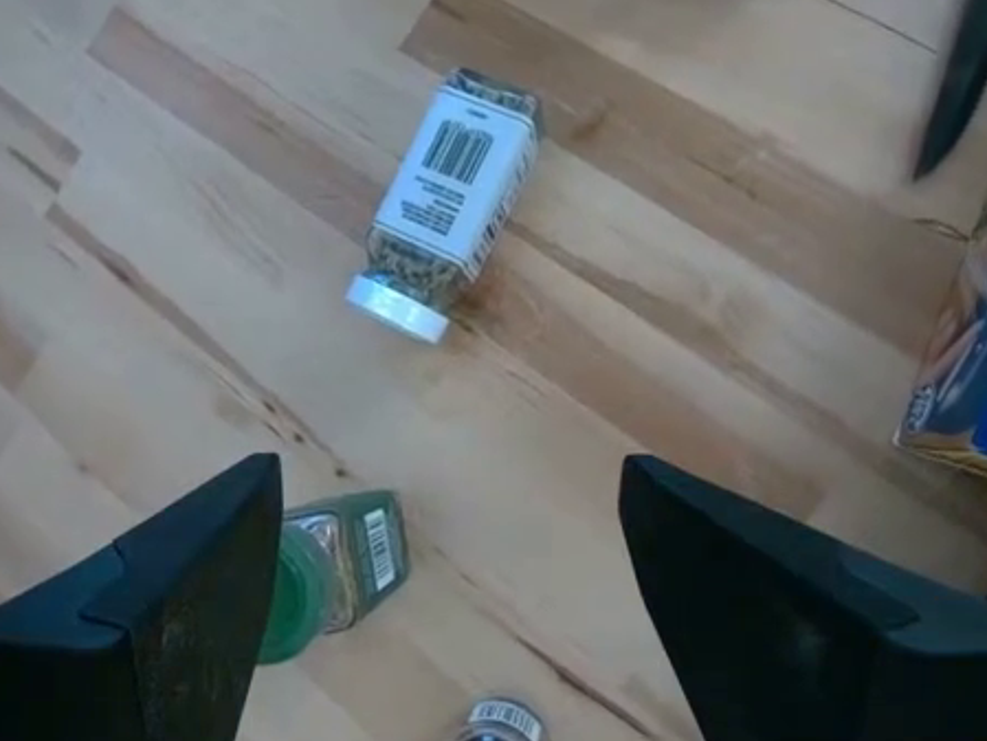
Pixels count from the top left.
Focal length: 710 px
Is the spice jar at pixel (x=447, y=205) farther than 15 cm from the gripper's fingertips by straight-line distance?
Yes
Does a 8 cm forward stroke of the gripper leave the fingertips short of the white lid?
Yes
